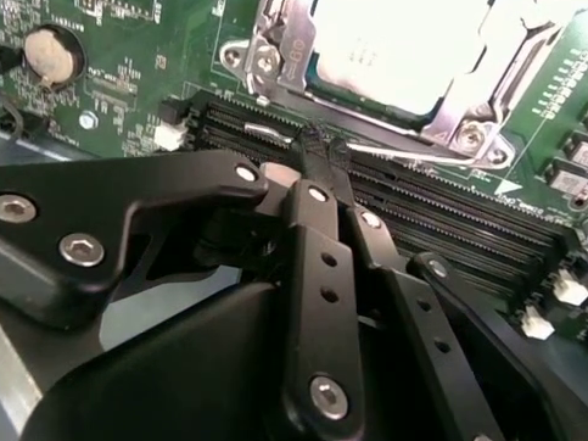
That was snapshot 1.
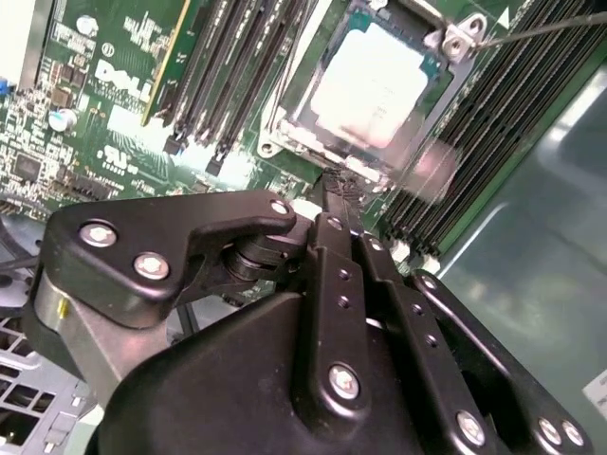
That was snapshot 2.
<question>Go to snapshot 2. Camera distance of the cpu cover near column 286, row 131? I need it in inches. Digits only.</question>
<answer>7.0</answer>
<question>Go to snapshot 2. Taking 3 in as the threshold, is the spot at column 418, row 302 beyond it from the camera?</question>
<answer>yes</answer>
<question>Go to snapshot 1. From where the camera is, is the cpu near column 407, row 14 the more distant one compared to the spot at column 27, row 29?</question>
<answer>no</answer>
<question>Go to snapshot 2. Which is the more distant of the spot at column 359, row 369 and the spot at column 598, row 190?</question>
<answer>spot at column 598, row 190</answer>
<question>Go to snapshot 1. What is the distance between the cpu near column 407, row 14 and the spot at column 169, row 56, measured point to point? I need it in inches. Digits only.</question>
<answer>3.2</answer>
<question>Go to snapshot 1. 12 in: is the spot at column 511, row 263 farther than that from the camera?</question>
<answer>no</answer>
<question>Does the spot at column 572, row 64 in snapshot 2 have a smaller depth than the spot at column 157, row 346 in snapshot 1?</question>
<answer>no</answer>
